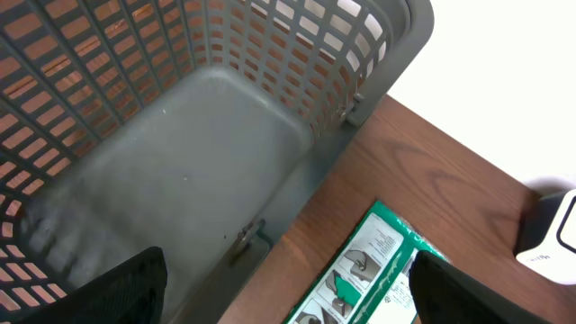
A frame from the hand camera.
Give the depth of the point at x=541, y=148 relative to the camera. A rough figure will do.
464mm.

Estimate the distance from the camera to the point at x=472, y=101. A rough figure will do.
476mm.

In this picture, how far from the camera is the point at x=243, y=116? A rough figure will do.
481mm.

